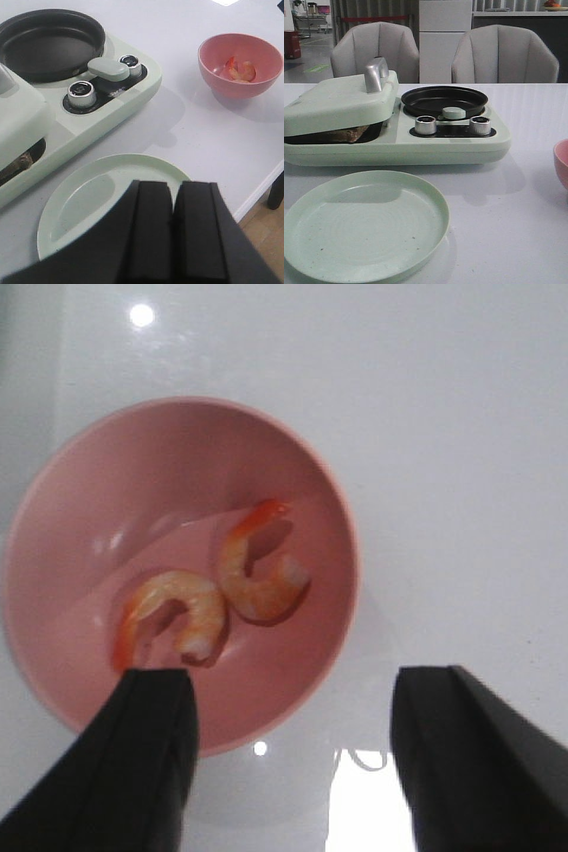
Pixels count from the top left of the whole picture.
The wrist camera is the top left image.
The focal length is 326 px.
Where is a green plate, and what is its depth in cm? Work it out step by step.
Location: (75, 206)
Edge pixels: (38, 222), (173, 164)
Apparent size = sqrt((173 - 38)^2 + (222 - 164)^2) = 147 px
True size ≈ 16.5 cm
Depth = focal length * true size / apparent size = 326 * 16.5 / 147 = 36.6 cm
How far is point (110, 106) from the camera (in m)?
0.424
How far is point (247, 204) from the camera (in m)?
0.408
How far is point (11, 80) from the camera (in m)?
0.343
